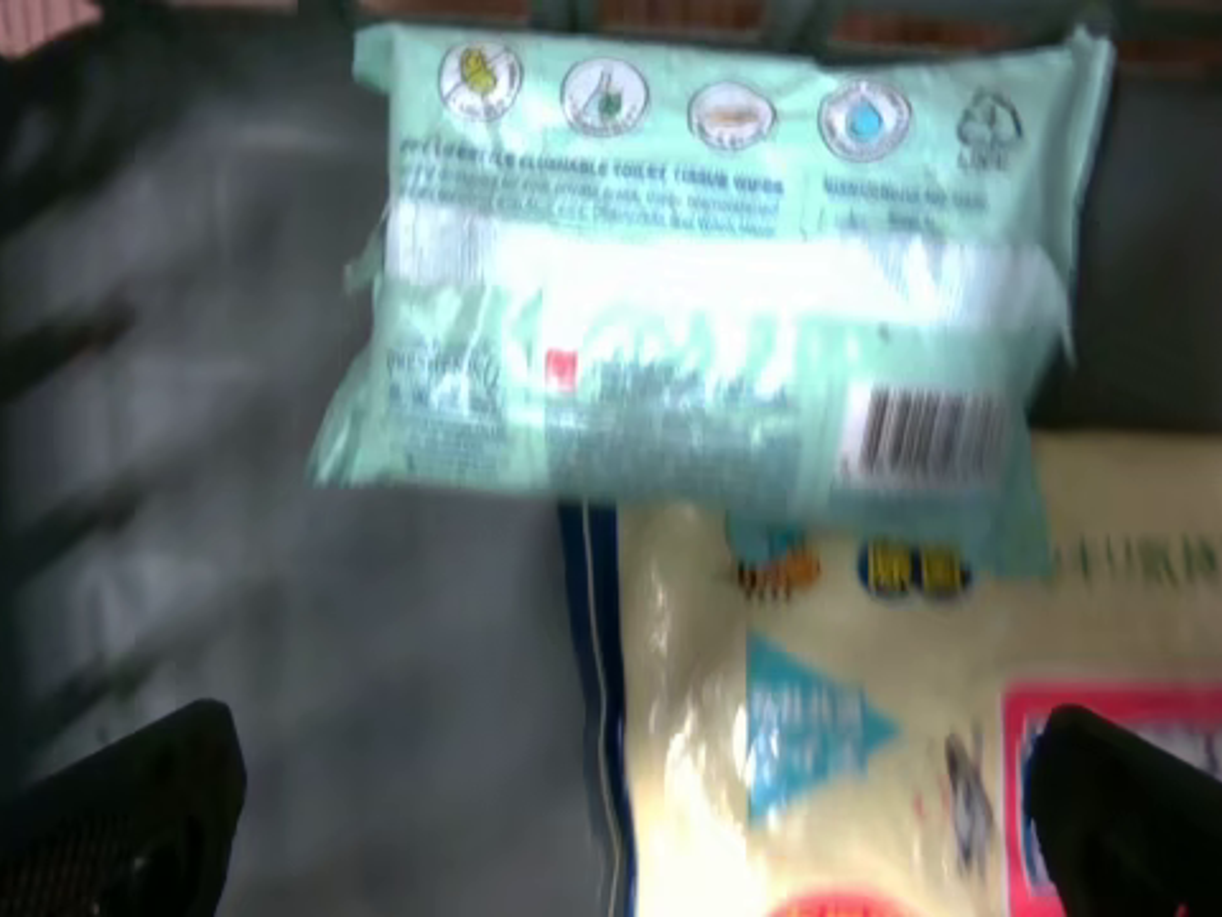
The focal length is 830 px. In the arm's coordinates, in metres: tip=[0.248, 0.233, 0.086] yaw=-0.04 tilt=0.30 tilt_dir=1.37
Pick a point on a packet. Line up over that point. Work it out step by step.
Packet: pixel (721, 263)
Where the gripper would land: (608, 589)
Offset right in the picture ≈ 0.016 m
Offset up in the picture ≈ 0.058 m
Picture right, in the arm's axes = (cos(yaw), sin(yaw)) = (cos(-0.04), sin(-0.04)) = (0.999, -0.040)
Picture up, in the arm's axes = (-sin(yaw), cos(yaw)) = (0.040, 0.999)
Move = offset right * picture right + offset up * picture up = 0.016 * (0.999, -0.040) + 0.058 * (0.040, 0.999) = (0.018, 0.057) m
Goal = tip + move = (0.248, 0.233) + (0.018, 0.057) = (0.266, 0.290) m
Length of the move = sqrt(0.018^2 + 0.057^2) = 0.060 m
Lined up already (within 0.02 m)? 0.060 >= 0.02, so no
